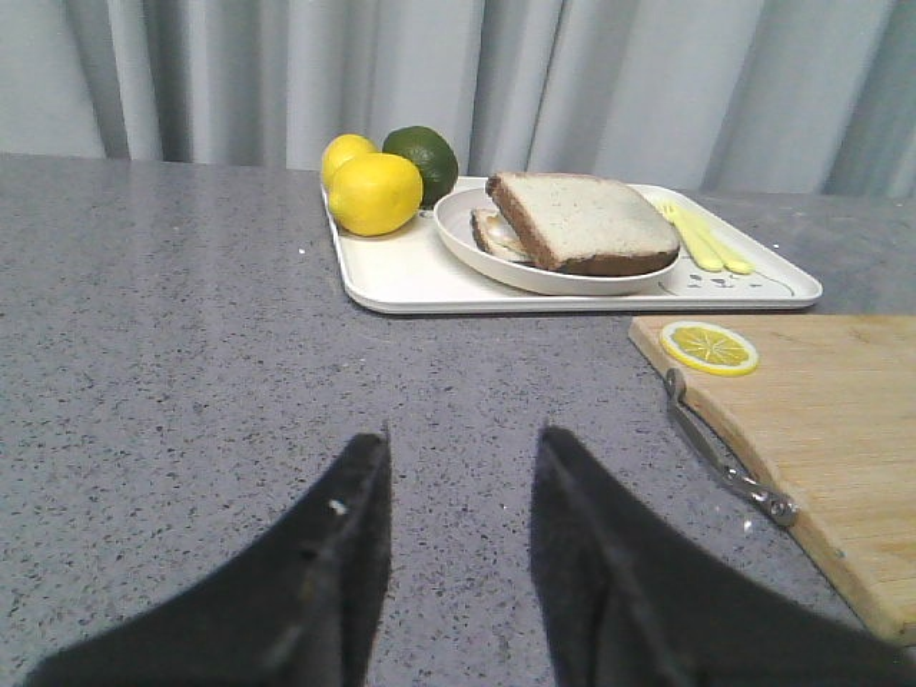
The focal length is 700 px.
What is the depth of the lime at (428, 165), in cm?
61.8
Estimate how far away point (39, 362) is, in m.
0.367
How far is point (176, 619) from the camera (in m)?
0.066
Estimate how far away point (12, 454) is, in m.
0.306
